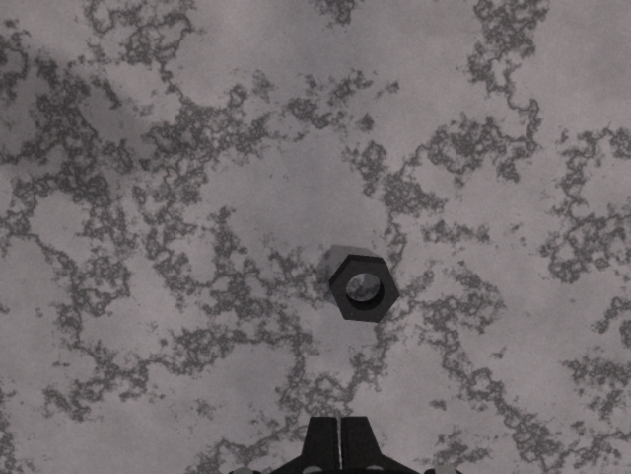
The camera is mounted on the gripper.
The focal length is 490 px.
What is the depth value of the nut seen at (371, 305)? Somewhere near 31.6 cm.
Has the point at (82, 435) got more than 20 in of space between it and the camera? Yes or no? No
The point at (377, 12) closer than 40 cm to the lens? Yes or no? Yes
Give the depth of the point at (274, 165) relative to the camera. The camera is 31.4 cm from the point at (274, 165).
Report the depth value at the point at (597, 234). Looks like 32.2 cm.
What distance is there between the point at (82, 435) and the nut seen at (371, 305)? Around 22.3 cm.
